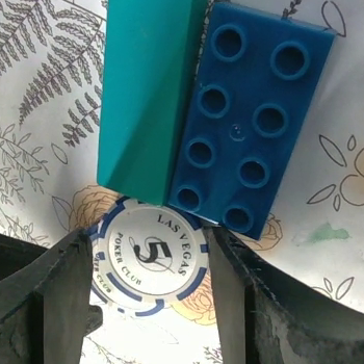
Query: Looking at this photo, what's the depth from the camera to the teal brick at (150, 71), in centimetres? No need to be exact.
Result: The depth is 13 centimetres.
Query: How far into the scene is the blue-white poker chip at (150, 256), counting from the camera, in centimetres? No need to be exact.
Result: The blue-white poker chip at (150, 256) sits about 16 centimetres away.
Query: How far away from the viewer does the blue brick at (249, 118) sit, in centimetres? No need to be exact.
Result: I'd estimate 13 centimetres.
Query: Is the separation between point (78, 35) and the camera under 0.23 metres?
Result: yes
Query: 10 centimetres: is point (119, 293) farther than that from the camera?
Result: yes
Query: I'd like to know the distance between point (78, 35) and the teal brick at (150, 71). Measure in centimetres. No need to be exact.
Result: 4 centimetres or so.
